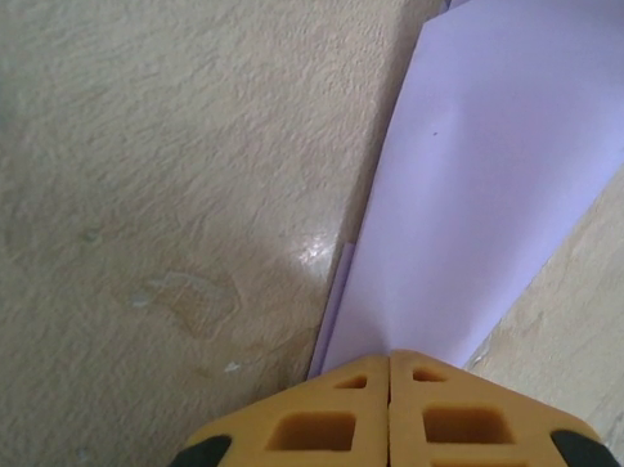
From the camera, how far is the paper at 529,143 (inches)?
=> About 4 in.
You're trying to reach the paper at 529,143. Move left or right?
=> Right!
